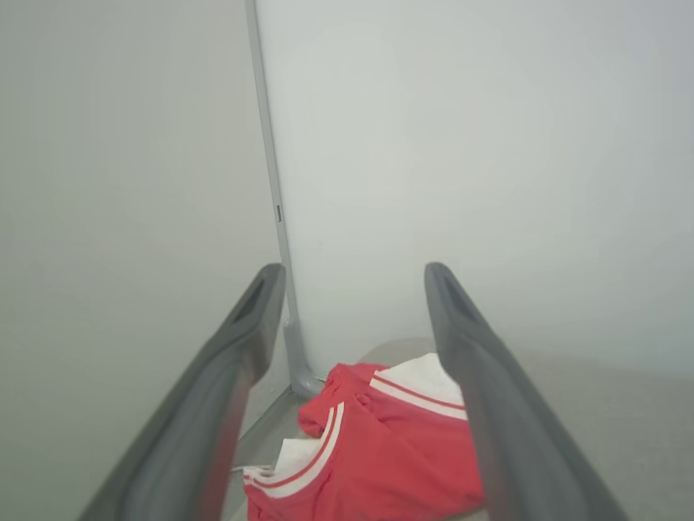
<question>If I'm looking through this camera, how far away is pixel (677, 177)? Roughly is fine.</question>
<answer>438 millimeters</answer>
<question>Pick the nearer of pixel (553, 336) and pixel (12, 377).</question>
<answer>pixel (12, 377)</answer>
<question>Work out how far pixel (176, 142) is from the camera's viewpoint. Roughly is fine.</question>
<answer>562 millimeters</answer>
